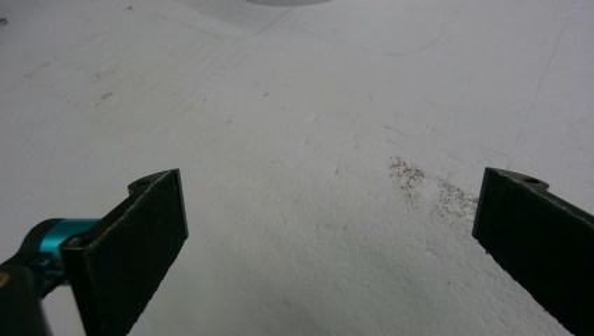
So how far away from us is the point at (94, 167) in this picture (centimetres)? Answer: Roughly 18.9 centimetres.
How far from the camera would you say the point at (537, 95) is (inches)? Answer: Close to 7.0 inches.
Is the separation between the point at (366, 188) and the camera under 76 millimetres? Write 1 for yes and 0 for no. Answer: 0
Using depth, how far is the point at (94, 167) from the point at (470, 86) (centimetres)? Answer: 24.0 centimetres
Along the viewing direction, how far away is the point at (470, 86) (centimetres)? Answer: I'd estimate 18.9 centimetres.
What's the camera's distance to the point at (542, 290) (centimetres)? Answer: 7.2 centimetres from the camera.
